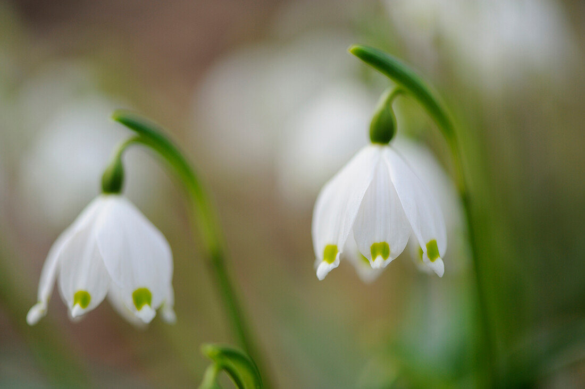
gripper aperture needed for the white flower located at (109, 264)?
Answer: 2 centimetres
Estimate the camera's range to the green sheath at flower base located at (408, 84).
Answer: 14 centimetres
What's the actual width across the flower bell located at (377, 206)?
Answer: 2 centimetres
